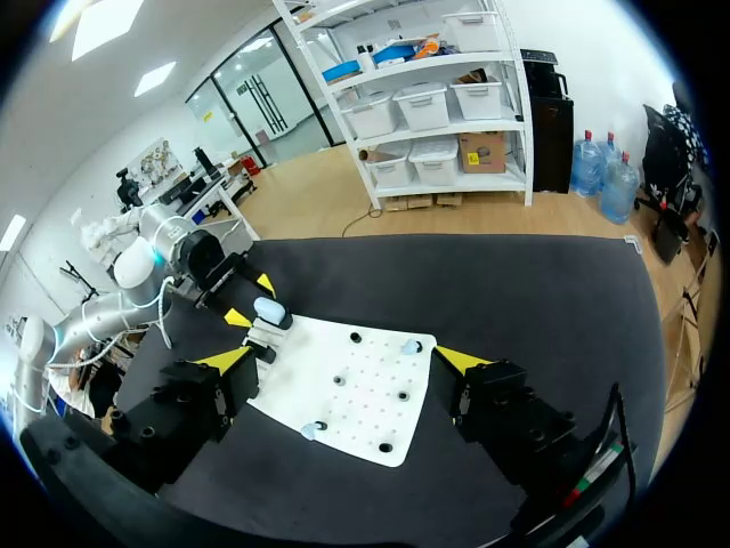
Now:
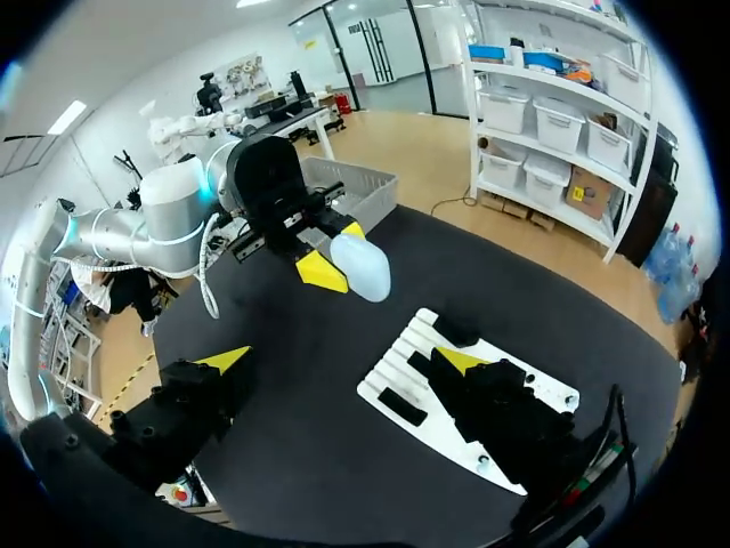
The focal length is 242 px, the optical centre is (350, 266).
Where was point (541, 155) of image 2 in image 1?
[424, 141]
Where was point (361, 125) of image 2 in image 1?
[271, 179]
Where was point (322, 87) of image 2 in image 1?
[228, 155]
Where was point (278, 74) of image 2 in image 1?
[186, 154]
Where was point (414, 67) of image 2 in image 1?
[304, 109]
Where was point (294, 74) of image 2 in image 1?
[198, 151]
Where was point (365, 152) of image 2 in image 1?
[277, 204]
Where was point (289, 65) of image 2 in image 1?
[193, 142]
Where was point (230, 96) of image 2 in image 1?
[148, 187]
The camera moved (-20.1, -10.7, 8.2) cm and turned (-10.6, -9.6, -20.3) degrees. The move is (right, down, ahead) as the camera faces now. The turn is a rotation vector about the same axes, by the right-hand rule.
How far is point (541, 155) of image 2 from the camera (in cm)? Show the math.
In image 1: (424, 141)
Lens distortion: too large to triangulate
Depth by eye ≈ 108.0 cm
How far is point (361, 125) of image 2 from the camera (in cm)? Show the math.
In image 1: (271, 179)
Lens distortion: too large to triangulate
Depth by eye ≈ 319.5 cm
